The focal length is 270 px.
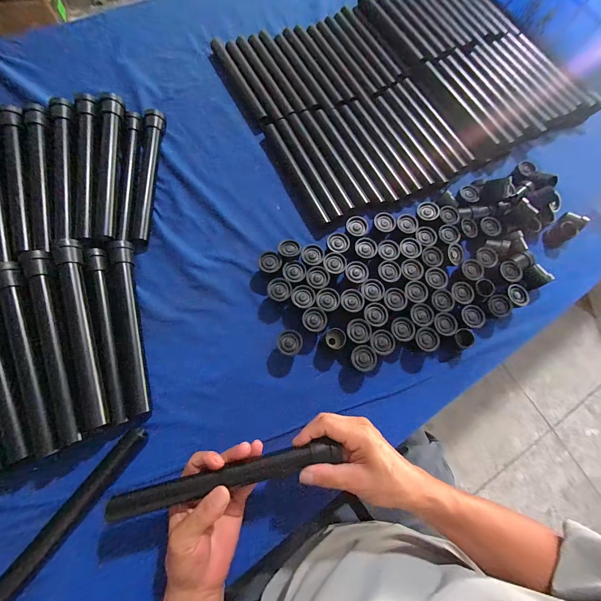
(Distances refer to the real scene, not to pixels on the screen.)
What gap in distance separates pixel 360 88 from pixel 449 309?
451mm

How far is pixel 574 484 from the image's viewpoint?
1020mm

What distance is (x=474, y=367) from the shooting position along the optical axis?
421mm

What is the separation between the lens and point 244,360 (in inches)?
15.64

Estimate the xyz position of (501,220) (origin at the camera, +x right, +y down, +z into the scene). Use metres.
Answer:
(0.334, -0.133, 0.455)

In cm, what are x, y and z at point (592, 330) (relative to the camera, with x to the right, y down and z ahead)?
(122.4, 12.6, 114.7)

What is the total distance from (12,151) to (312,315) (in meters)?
0.50

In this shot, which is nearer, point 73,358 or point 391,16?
point 73,358

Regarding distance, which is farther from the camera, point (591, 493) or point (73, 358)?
point (591, 493)

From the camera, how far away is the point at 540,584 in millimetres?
276

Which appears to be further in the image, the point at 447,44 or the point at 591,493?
the point at 591,493

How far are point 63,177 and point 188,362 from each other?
33.1 centimetres

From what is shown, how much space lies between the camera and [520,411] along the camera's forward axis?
3.541ft

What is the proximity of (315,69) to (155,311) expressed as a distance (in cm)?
54.2

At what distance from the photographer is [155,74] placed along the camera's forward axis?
0.53 m

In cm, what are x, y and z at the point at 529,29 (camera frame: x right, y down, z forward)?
(49.2, -58.3, 58.9)

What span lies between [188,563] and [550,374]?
1.37m

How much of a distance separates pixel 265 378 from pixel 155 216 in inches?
12.17

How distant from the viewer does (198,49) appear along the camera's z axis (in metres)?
0.54

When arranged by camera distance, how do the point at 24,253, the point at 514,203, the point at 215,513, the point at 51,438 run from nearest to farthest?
the point at 215,513 → the point at 51,438 → the point at 24,253 → the point at 514,203

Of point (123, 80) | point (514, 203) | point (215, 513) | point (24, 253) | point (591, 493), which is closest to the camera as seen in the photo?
point (215, 513)

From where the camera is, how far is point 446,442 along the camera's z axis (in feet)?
3.31

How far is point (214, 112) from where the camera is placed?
50.9 cm
